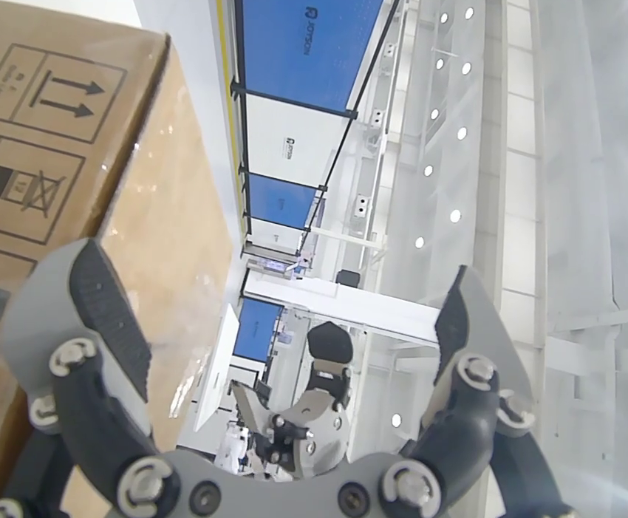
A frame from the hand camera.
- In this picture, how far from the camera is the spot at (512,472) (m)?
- 0.078 metres
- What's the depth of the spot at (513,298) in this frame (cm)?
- 476.7 centimetres
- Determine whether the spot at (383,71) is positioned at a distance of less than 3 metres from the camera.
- nope
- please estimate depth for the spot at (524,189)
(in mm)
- 5029 millimetres
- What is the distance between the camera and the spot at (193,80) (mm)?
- 2187 millimetres
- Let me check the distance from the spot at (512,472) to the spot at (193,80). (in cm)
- 256.7 centimetres
